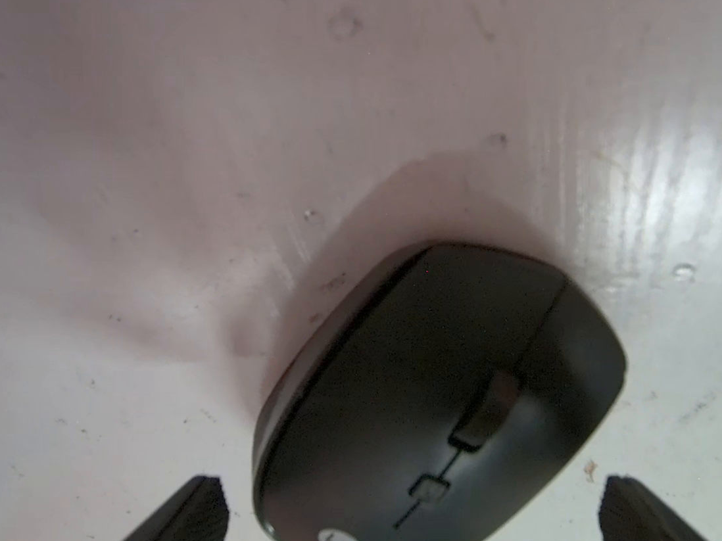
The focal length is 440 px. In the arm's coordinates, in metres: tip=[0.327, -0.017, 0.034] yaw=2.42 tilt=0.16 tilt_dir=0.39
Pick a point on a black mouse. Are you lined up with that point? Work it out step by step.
Black mouse: pixel (438, 412)
Spot straight below the gripper: (409, 503)
Gap right in the picture ≈ 0.006 m
Gap up in the picture ≈ 0.029 m
Picture right, in the arm's axes = (cos(yaw), sin(yaw)) = (cos(2.42), sin(2.42)) = (-0.751, 0.661)
Picture up, in the arm's axes = (-sin(yaw), cos(yaw)) = (-0.661, -0.751)
Move = gap right × picture right + gap up × picture up = 0.006 × (-0.751, 0.661) + 0.029 × (-0.661, -0.751) = (-0.024, -0.018) m
New position = tip + move = (0.327, -0.017) + (-0.024, -0.018) = (0.303, -0.035) m
Distance to move = √((-0.024)² + (-0.018)²) = 0.030 m
Lined up (within 0.02 m)? 0.030 ≥ 0.02, so no
